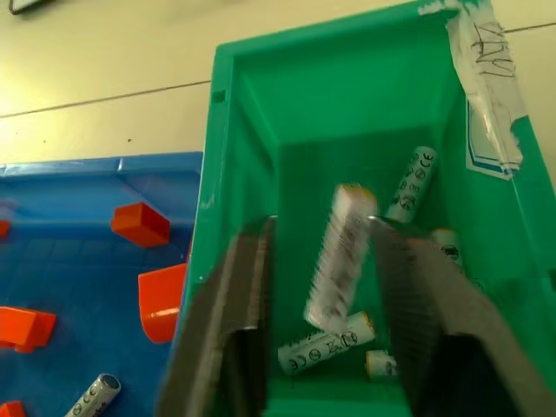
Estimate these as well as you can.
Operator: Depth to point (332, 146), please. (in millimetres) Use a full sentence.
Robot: Point (332, 146) is at a depth of 210 millimetres.
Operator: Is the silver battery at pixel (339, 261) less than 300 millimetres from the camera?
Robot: Yes.
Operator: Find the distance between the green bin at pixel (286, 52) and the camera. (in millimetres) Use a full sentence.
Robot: From where the picture was taken, the green bin at pixel (286, 52) is about 162 millimetres away.
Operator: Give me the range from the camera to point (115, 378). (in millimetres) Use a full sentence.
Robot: The distance from the camera to point (115, 378) is 204 millimetres.
